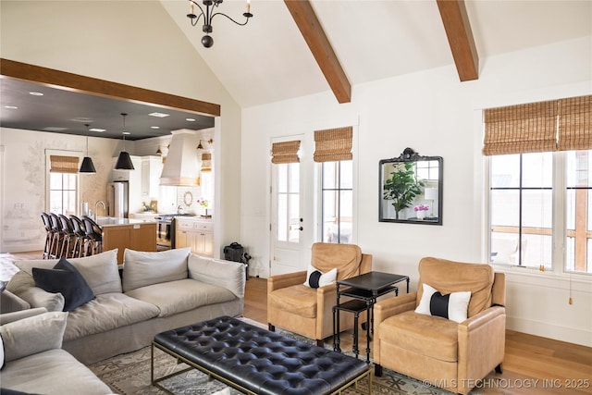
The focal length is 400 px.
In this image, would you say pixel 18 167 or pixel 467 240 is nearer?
pixel 467 240

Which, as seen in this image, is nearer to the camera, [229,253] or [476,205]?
[476,205]

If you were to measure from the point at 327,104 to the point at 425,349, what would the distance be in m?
3.74

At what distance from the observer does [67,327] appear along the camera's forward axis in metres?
3.00

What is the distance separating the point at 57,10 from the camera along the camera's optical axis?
4.52 meters

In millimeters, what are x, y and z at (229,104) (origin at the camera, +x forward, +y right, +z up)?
(6613, -1104, 1560)

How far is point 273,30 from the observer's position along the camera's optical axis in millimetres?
5066

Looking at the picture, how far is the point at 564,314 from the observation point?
12.5 feet

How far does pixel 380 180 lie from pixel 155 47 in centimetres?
358

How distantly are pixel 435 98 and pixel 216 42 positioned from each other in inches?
125

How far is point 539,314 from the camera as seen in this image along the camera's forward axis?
3945 mm

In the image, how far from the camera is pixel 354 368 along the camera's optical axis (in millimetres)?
2279

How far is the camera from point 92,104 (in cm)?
645

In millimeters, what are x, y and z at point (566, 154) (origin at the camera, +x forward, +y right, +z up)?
(3834, 2619, 421)

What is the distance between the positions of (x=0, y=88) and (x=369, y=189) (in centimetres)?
538

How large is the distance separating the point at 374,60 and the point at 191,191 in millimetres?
5980

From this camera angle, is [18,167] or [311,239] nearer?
[311,239]

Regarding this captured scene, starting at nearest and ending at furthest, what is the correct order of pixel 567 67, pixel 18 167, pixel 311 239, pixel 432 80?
pixel 567 67 → pixel 432 80 → pixel 311 239 → pixel 18 167

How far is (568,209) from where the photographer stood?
12.6 ft

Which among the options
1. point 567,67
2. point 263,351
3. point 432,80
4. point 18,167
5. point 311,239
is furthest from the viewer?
point 18,167

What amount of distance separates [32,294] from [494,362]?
11.8ft

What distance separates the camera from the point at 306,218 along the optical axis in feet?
19.3

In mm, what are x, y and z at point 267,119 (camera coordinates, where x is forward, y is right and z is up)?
(6422, -457, 1260)
